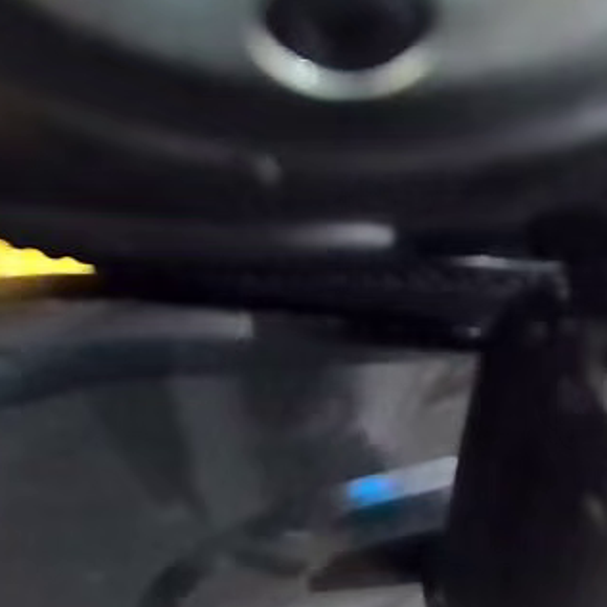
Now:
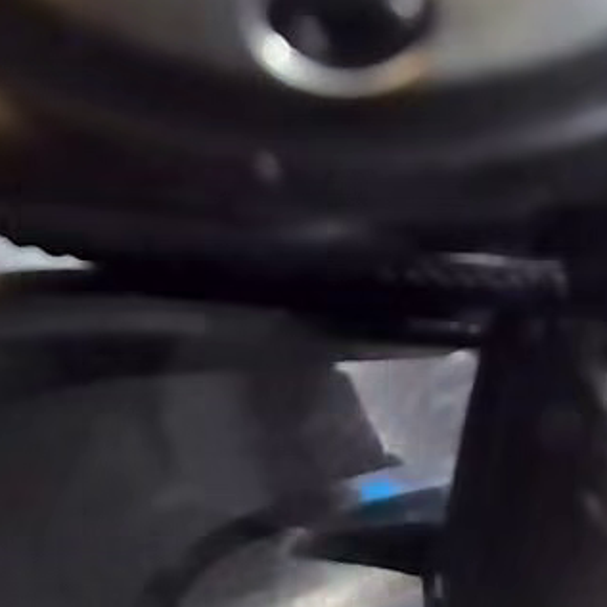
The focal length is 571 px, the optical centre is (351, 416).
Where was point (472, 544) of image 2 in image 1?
on the gripper
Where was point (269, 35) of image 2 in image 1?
moved
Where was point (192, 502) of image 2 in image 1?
moved
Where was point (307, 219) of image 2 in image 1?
on the gripper
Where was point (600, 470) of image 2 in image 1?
on the gripper
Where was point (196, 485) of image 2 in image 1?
moved
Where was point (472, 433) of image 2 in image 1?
on the gripper
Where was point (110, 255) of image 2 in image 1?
on the gripper
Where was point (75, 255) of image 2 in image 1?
on the gripper
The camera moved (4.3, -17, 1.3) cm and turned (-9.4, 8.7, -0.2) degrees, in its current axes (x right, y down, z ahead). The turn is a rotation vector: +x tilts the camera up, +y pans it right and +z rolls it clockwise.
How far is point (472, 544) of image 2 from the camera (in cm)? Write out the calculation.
Same point in image 1: it moves with the camera, so can't triangulate
Depth by eye ≈ 6.2 cm
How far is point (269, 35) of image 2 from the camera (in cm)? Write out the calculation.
Same point in image 1: it moved, so can't triangulate
Depth by eye ≈ 4.5 cm
